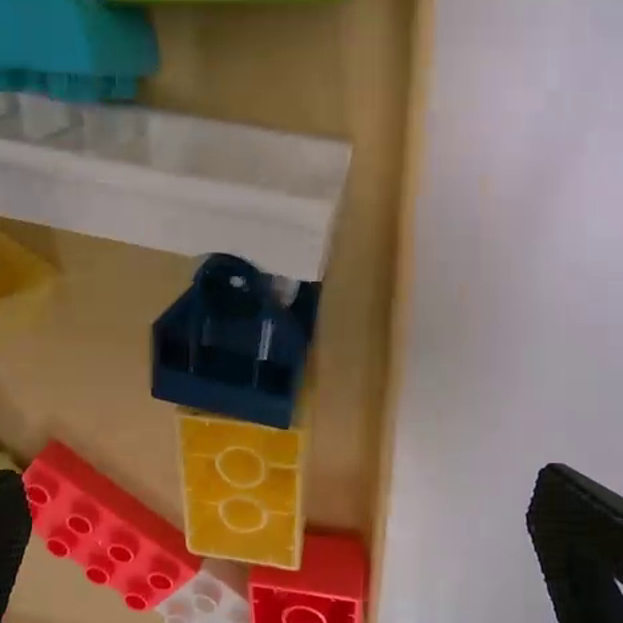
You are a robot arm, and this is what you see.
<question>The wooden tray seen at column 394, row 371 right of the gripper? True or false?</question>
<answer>true</answer>
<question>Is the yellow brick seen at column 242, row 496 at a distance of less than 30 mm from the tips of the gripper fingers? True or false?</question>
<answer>false</answer>
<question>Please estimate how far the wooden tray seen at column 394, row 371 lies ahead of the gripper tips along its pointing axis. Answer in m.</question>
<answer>Approx. 0.045 m.</answer>
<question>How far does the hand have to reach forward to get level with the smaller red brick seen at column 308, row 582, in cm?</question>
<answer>Approx. 2.8 cm.</answer>
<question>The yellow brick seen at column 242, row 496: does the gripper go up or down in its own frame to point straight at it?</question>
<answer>Down.</answer>
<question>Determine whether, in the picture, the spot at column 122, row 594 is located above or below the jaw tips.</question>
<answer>Below.</answer>
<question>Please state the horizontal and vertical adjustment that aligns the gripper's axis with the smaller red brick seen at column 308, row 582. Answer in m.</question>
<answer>0.008 m right, then 0.063 m down.</answer>
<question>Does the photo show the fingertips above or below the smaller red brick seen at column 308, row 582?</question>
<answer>Above.</answer>
